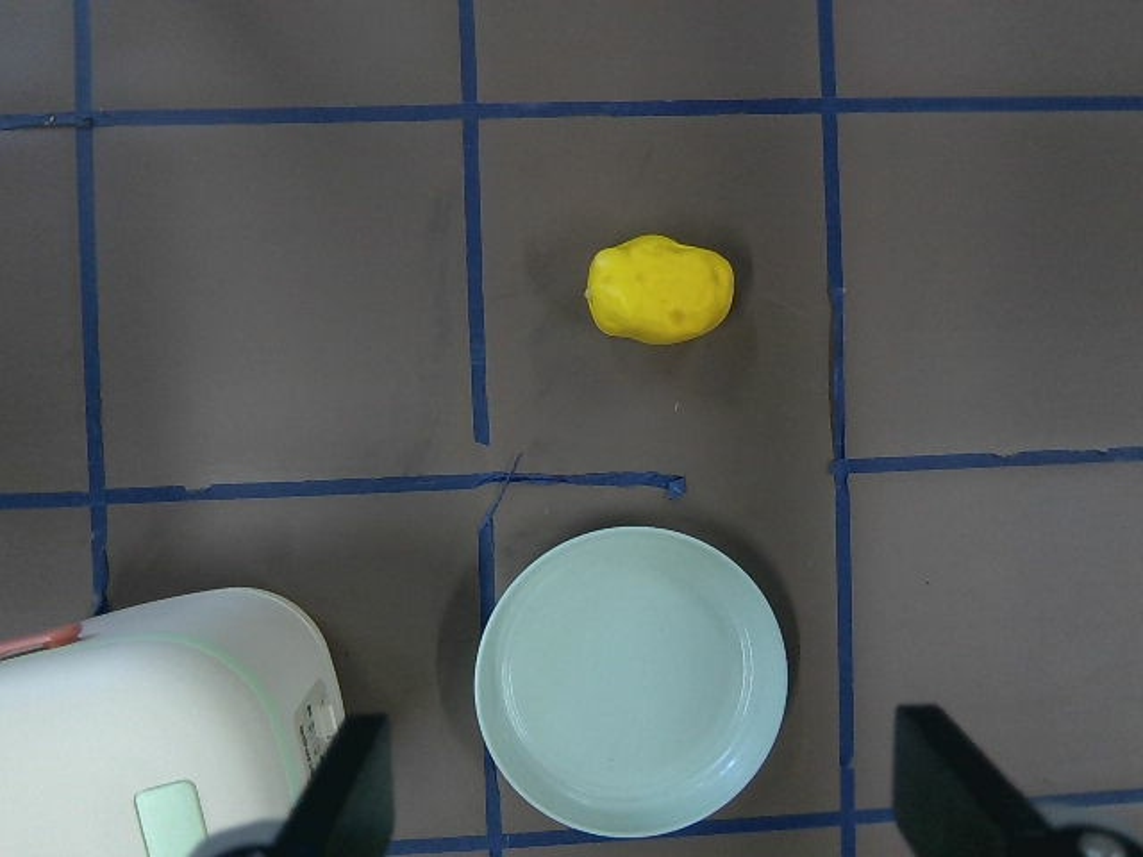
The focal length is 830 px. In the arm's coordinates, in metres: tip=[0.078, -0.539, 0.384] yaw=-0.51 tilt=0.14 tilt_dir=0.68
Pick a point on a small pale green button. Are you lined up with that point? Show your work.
Small pale green button: at (168, 807)
Going straight down, the gripper lands at: (567, 542)
Gap right in the picture ~ -0.177 m
Gap up in the picture ~ -0.095 m
Picture right, in the arm's axes = (cos(yaw), sin(yaw)) = (cos(-0.51), sin(-0.51)) = (0.873, -0.488)
Picture up, in the arm's axes = (-sin(yaw), cos(yaw)) = (0.488, 0.873)
Move = gap right * picture right + gap up * picture up = -0.177 * (0.873, -0.488) + (-0.095) * (0.488, 0.873) = (-0.201, 0.003) m
Goal = tip + move = (0.078, -0.539) + (-0.201, 0.003) = (-0.123, -0.536) m
Distance to move = sqrt((-0.201)**2 + 0.003**2) = 0.201 m
Lined up (within 0.02 m)? 0.201 >= 0.02, so no
